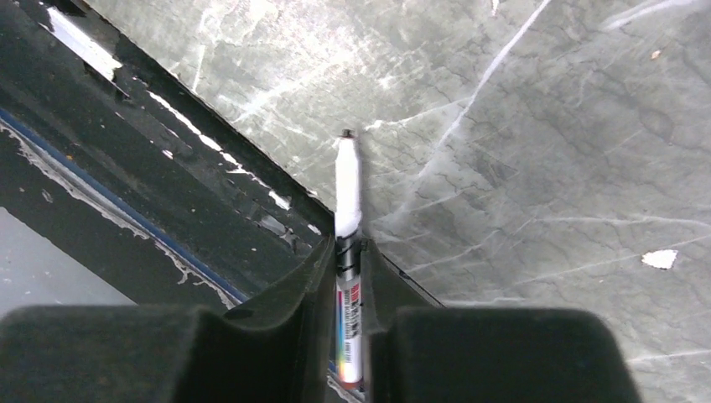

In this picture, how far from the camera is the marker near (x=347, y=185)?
About 13.3 cm.
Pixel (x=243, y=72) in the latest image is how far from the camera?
12.8 cm or so.
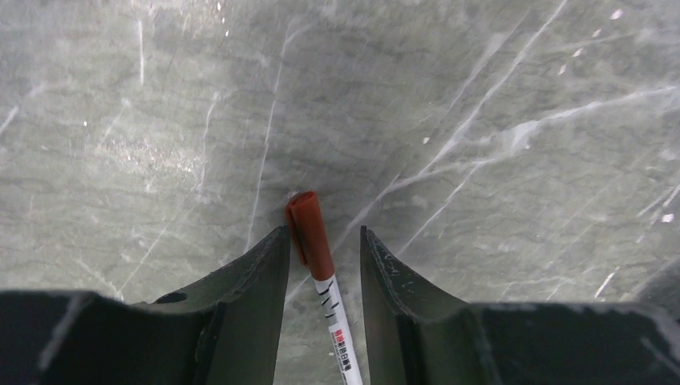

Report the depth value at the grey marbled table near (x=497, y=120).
It's about 15.4 cm away.
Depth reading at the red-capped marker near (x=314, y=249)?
Roughly 15.2 cm.
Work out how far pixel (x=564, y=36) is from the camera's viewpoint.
Its depth is about 14.5 cm.
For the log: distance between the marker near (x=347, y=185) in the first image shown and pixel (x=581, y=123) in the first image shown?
Estimated: 7.8 cm.
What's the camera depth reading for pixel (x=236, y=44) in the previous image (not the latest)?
Depth: 12.4 cm.
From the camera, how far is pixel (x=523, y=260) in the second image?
Looks like 19.0 cm.
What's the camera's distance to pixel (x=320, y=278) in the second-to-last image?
I'd estimate 10.0 cm.
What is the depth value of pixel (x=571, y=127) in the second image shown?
It's roughly 16.3 cm from the lens.
